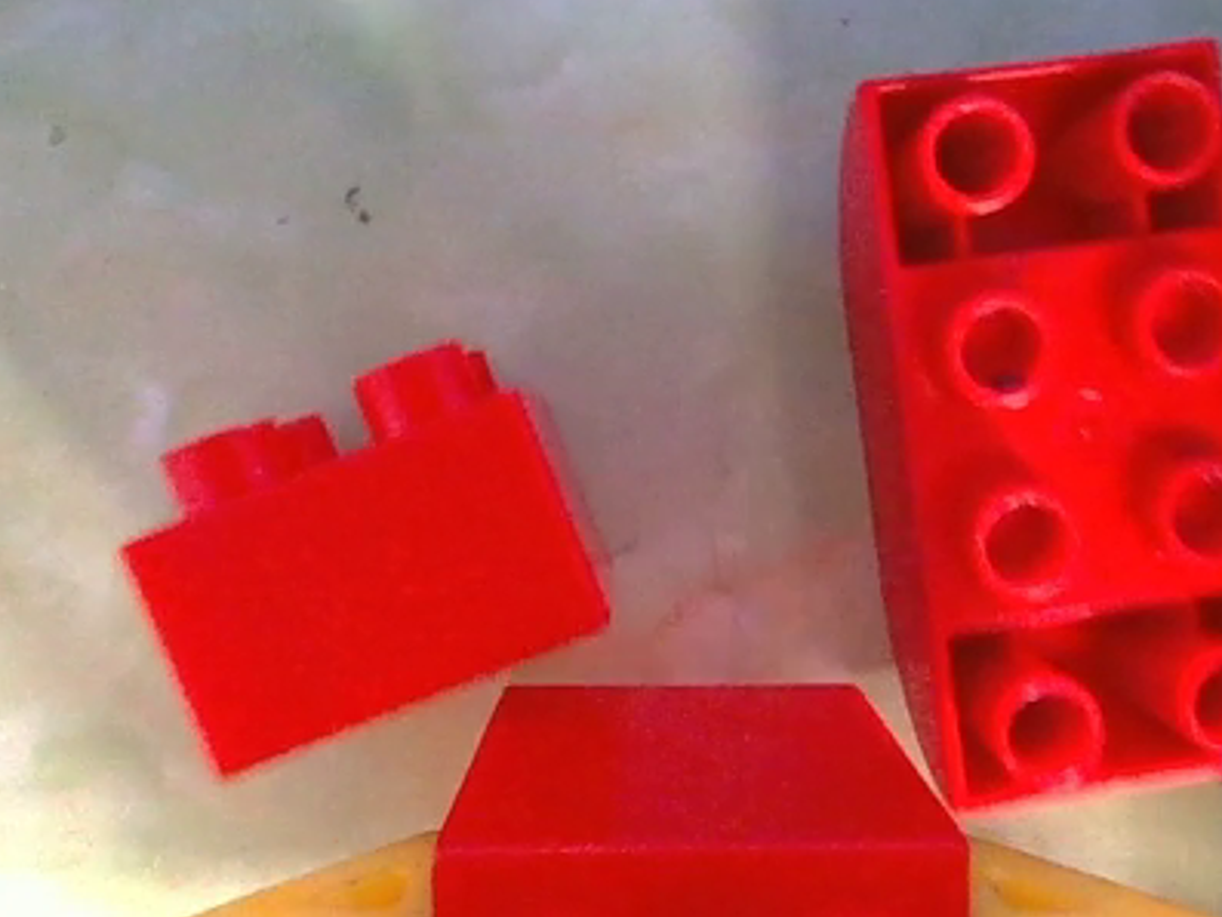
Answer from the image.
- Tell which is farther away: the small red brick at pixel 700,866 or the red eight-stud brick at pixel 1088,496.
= red eight-stud brick
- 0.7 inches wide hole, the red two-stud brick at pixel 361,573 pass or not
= no
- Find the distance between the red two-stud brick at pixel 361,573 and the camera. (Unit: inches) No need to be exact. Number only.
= 4
